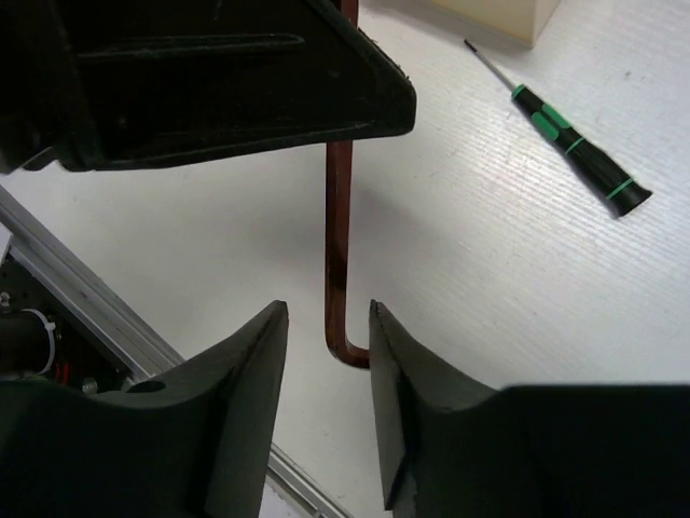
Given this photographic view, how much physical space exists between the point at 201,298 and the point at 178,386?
11.81 inches

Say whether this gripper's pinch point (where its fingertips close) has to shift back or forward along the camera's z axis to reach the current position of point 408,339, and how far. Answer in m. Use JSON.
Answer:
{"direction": "back", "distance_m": 0.043}

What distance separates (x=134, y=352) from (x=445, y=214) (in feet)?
1.006

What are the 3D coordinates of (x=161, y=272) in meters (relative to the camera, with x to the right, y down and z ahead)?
(-0.165, 0.006, 0.377)

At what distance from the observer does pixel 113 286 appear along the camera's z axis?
400 mm

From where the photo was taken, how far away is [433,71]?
28.3 cm

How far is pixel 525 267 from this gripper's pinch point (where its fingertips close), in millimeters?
165

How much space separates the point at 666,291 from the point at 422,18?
22.9cm

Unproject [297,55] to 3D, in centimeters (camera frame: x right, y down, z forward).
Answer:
(-1.2, -5.1, 10.3)

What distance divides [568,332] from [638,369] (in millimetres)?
41

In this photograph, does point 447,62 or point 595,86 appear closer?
point 595,86

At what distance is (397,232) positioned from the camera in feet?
0.966

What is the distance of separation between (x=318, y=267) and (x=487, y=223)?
12.4cm

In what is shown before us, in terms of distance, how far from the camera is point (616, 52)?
0.243m

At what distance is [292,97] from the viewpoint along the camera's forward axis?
10.7 centimetres

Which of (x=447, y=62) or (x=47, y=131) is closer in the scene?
(x=47, y=131)

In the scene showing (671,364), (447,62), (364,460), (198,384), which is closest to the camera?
(198,384)

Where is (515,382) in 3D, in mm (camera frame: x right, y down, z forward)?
(108, 74, 266)

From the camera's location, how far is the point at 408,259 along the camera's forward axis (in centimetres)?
29.2

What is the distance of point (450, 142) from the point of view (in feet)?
0.918

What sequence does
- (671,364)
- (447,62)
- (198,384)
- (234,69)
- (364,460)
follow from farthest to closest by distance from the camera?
(364,460)
(447,62)
(671,364)
(234,69)
(198,384)

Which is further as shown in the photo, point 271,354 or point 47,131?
point 271,354

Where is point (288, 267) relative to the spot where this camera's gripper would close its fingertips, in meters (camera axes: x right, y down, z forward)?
(-0.038, -0.015, 0.178)

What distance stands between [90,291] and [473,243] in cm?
36.3

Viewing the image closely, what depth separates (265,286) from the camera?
0.335 m

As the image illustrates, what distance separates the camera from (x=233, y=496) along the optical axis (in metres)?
0.082

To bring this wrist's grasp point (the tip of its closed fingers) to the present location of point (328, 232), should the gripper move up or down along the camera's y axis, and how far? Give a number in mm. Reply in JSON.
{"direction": "up", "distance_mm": 27}
